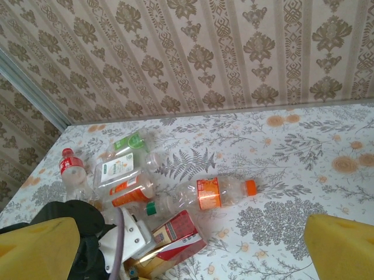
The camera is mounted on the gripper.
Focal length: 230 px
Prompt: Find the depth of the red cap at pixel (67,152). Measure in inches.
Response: 27.6 in

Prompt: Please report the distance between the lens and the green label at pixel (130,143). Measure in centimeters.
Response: 60.3 cm

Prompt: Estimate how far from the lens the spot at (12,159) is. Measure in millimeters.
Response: 765 mm

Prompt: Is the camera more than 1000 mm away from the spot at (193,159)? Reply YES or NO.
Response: NO

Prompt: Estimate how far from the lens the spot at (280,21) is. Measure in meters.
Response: 0.463 m

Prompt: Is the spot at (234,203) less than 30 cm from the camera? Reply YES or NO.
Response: NO

